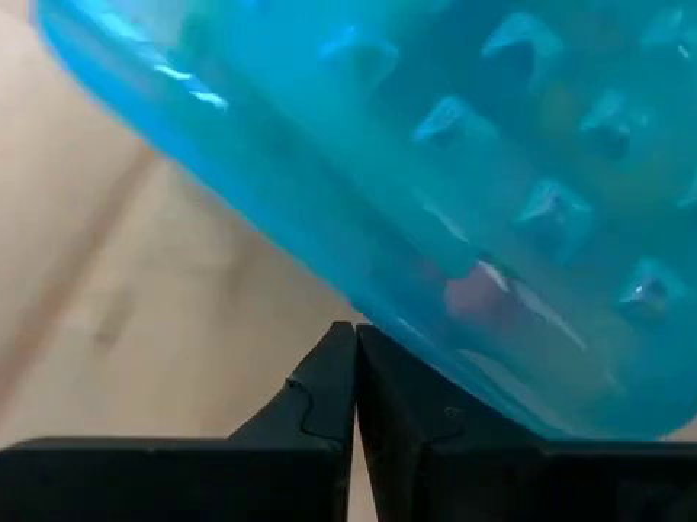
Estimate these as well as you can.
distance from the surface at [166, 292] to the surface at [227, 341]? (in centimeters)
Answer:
around 1.9cm
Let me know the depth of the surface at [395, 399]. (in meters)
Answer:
around 0.072m
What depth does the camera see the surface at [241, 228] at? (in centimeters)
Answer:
around 11.6cm
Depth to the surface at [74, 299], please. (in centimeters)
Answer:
around 10.7cm
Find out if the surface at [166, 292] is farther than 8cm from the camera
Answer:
yes
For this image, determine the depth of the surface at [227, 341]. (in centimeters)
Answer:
around 11.2cm
